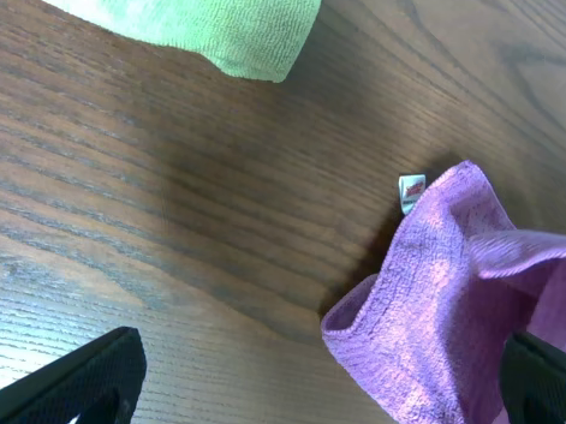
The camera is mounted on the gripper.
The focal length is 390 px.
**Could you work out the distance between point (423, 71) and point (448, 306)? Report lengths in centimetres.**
16.3

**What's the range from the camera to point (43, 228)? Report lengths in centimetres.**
19.3

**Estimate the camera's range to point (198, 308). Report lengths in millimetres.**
212

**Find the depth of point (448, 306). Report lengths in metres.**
0.227

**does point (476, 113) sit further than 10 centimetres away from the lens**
yes

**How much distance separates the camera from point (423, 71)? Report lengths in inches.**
10.6

